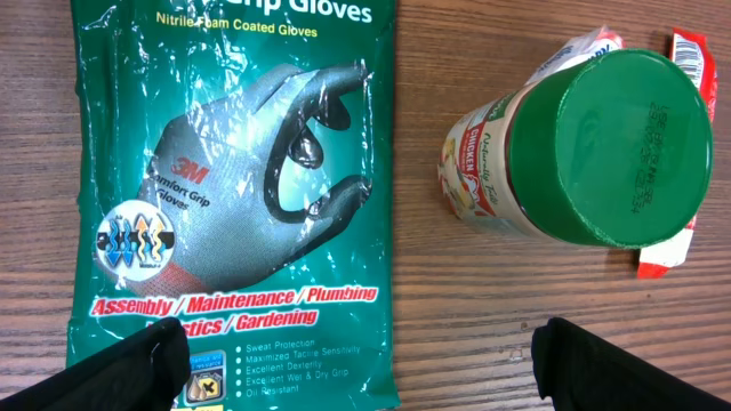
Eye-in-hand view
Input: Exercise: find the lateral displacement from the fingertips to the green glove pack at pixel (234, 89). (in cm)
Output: Left 5 cm
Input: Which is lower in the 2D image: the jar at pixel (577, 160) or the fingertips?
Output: The fingertips
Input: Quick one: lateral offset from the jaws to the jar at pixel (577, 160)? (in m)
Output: Right 0.07 m
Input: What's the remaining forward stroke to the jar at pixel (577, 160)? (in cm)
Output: 4 cm
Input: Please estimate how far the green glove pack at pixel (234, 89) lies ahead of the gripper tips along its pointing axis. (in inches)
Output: 4 in
